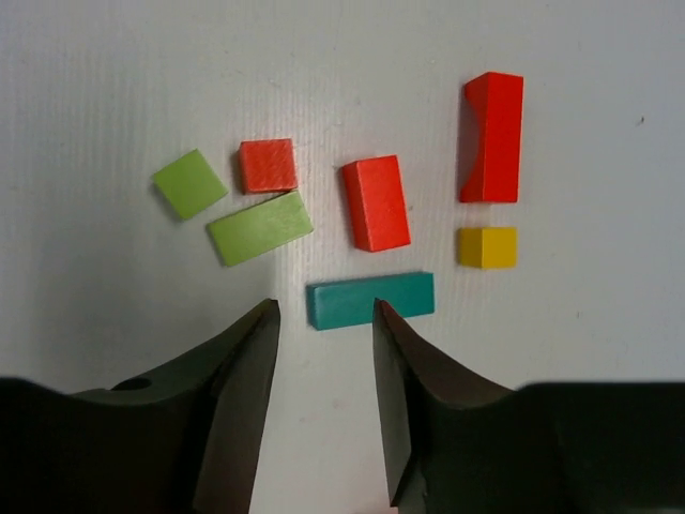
Rotating the image by a full turn, which half holds the yellow block @ (488, 248), left or right? Return JSON.
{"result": "right"}

Which direction, as seen by the camera, would carry the teal bar @ (336, 304) away from the yellow block @ (488, 248) rather than toward it: right or left? Return JSON.
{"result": "left"}

